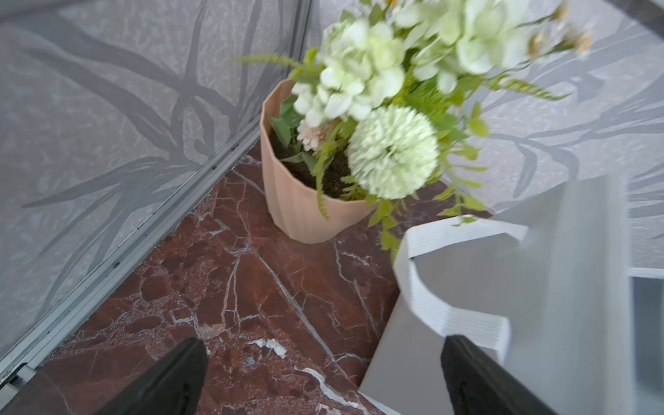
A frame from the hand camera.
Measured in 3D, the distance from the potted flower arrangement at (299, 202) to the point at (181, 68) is 24 cm.
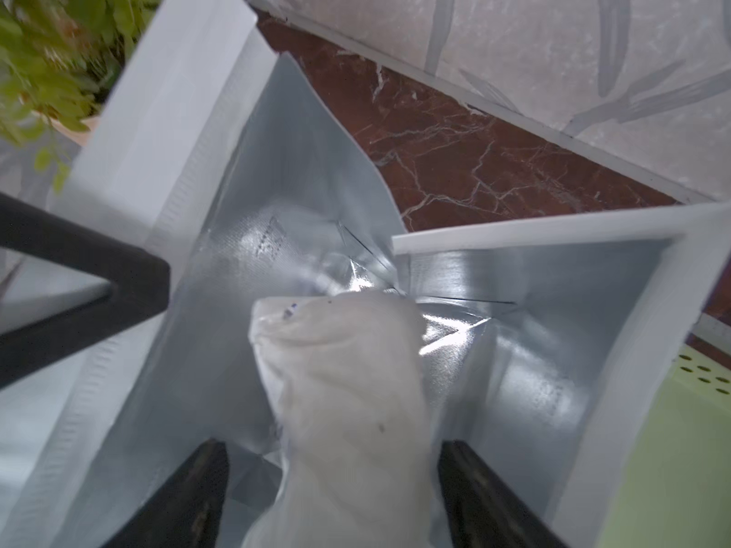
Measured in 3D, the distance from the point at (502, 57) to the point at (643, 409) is 44 cm.
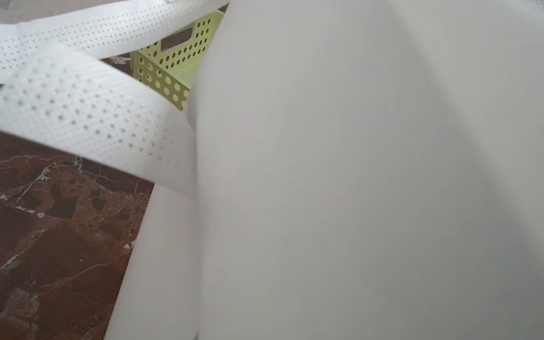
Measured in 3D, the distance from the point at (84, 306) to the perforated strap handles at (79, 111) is 24 cm.
